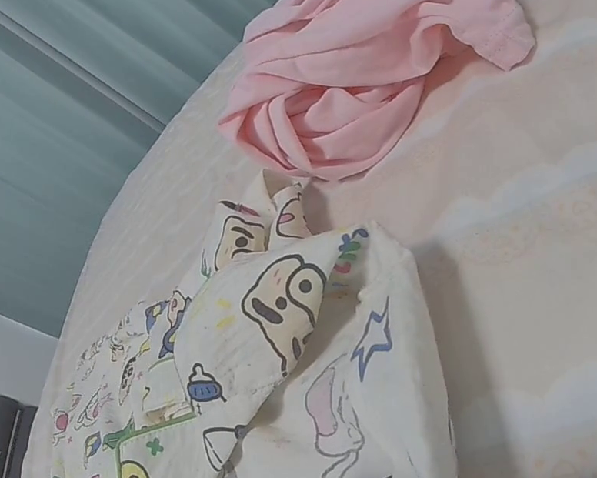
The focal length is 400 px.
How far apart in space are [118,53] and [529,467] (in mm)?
1579

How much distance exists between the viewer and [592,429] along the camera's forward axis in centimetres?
7.1

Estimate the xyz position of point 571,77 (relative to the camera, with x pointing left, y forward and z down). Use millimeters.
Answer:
(-108, 139, -73)

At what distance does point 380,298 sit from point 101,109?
160.3 cm

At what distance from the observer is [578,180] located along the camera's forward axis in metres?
0.113

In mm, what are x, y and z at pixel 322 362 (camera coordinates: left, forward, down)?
(-8, 146, 46)

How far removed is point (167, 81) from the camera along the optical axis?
4.589 feet

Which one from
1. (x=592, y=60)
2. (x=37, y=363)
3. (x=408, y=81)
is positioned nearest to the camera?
(x=592, y=60)

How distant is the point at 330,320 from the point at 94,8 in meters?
1.497

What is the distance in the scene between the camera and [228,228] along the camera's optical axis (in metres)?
0.204

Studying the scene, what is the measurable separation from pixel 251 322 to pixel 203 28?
4.503 ft

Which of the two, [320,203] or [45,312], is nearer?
[320,203]

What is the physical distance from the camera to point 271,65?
0.711 ft

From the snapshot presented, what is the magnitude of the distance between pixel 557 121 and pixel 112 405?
426mm

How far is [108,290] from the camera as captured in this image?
0.680 metres

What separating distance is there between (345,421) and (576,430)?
3.00 inches

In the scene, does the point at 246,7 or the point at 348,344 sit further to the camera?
the point at 246,7

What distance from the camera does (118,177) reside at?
164.0 cm

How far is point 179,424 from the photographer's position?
6.89 inches

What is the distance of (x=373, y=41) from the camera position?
196 mm

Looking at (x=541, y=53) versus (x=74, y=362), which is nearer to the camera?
(x=541, y=53)

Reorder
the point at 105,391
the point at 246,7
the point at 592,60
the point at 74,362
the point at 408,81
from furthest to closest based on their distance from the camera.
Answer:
the point at 246,7 → the point at 74,362 → the point at 105,391 → the point at 408,81 → the point at 592,60

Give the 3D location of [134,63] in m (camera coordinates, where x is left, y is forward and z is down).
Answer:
(0.576, 1.348, -0.606)
